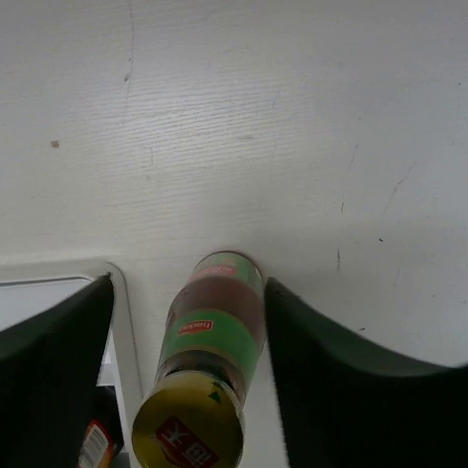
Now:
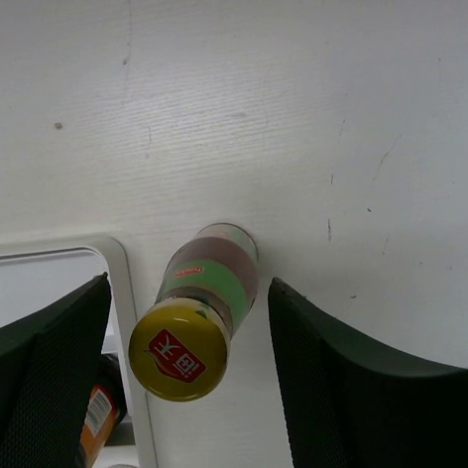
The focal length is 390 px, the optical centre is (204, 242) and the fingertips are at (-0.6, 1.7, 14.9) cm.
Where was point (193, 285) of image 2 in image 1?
[202, 348]
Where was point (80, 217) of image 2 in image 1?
[77, 240]
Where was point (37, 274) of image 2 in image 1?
[31, 299]
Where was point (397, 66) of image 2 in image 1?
[413, 90]
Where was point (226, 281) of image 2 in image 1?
[236, 336]
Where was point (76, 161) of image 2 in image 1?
[73, 181]
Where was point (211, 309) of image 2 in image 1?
[224, 384]
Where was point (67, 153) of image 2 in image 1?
[64, 173]
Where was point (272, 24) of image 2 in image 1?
[282, 42]
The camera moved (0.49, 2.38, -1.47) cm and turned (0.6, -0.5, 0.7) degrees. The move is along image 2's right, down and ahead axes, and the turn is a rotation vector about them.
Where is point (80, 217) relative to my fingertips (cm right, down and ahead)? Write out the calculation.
In image 1: (77, 240)
Lens distortion: small
With the camera's turn undone = (77, 240) rotated by (-0.6, 0.5, -0.7) degrees = (81, 246)
Parallax in y = 246 − 217 = 29 px
Pixels from centre = 246 − 242 = 4 px
Depth = (focal length × move down − pixels from centre × move ahead) / parallax = (390 × 2.38 − 4 × (-1.47)) / 29 = (928.2 − (-5.88)) / 29 = 934.08 / 29 = 32.2 cm
Right of the camera = (x − centre x) × depth / focal length = (80 − 204) × 32.2 / 390 = -10.2 cm
Down from the camera = (y − centre y) × depth / focal length = (217 − 242) × 32.2 / 390 = -2.1 cm
Offset = (right, down, depth) − fingertips = (-10.2, -2.1, 32.2) − (-0.6, 1.7, 14.9) = (-9.6, -3.8, 17.3) cm
Is that point where the fingertips would close? no
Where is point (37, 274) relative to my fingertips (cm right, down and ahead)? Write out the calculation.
In image 1: (31, 299)
Lens distortion: small
With the camera's turn undone = (31, 299) rotated by (-0.6, 0.5, -0.7) degrees = (36, 305)
Parallax in y = 305 − 274 = 31 px
Pixels from centre = 305 − 242 = 63 px
Depth = (focal length × move down − pixels from centre × move ahead) / parallax = (390 × 2.38 − 63 × (-1.47)) / 31 = (928.2 − (-92.61)) / 31 = 1020.81 / 31 = 32.9 cm
Right of the camera = (x − centre x) × depth / focal length = (37 − 204) × 32.9 / 390 = -14.1 cm
Down from the camera = (y − centre y) × depth / focal length = (274 − 242) × 32.9 / 390 = 2.7 cm
Offset = (right, down, depth) − fingertips = (-14.1, 2.7, 32.9) − (-0.6, 1.7, 14.9) = (-13.5, 1.0, 18.0) cm
Is that point where the fingertips would close? no
